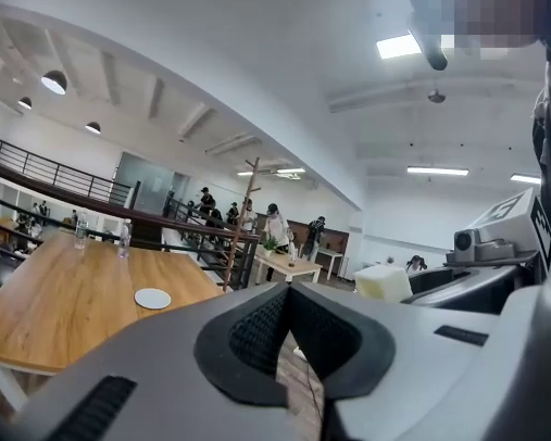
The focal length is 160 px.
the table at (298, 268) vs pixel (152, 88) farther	Pixel (152, 88).
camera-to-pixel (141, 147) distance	4.41m.
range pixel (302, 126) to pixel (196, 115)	3.33m.
